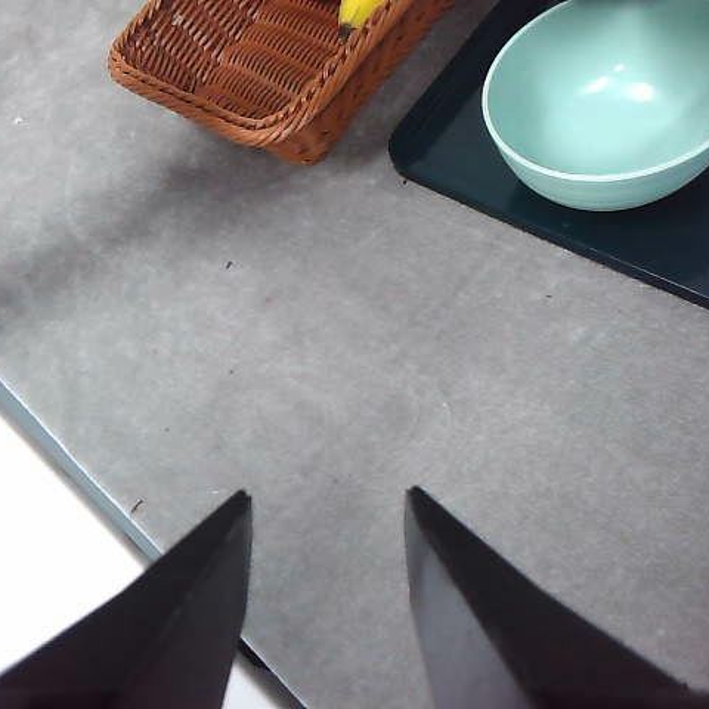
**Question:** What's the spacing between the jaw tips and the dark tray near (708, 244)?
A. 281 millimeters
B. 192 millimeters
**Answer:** A.

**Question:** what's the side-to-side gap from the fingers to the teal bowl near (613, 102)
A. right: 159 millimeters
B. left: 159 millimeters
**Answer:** A.

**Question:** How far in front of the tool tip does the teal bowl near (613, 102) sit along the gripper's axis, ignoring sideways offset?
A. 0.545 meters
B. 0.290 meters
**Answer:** B.

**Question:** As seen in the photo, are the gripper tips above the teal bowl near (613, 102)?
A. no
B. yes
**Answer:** A.

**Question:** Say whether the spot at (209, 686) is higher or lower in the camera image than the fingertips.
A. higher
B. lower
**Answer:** B.

